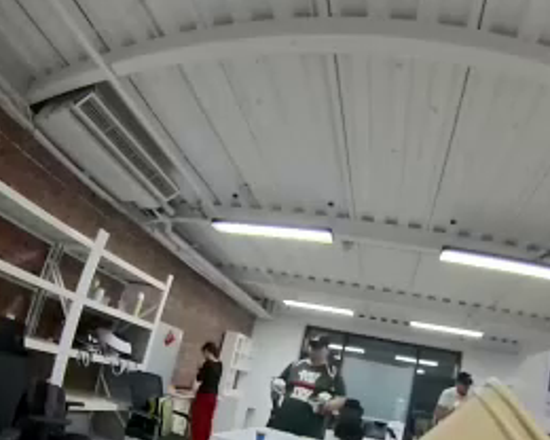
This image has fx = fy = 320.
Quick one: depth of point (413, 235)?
Around 290 centimetres.

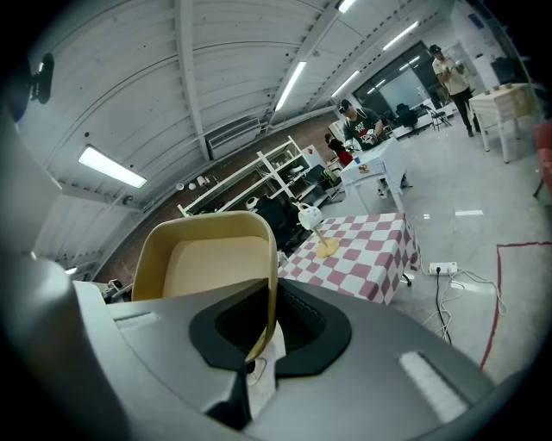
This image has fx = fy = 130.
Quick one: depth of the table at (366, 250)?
Around 52 centimetres.

